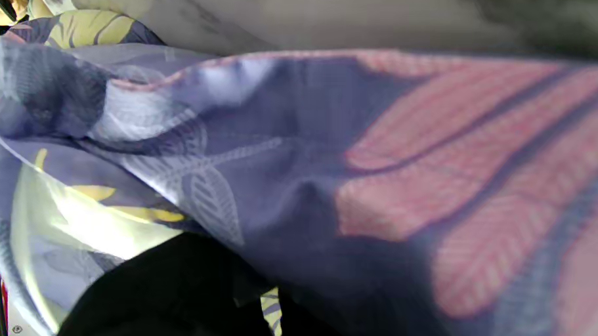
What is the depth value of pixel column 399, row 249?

0.064m.

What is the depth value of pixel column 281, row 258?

0.071m.

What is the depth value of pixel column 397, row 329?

0.067m.

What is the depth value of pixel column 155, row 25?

0.140m.

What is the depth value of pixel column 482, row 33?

0.059m.

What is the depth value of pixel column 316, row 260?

0.070m.

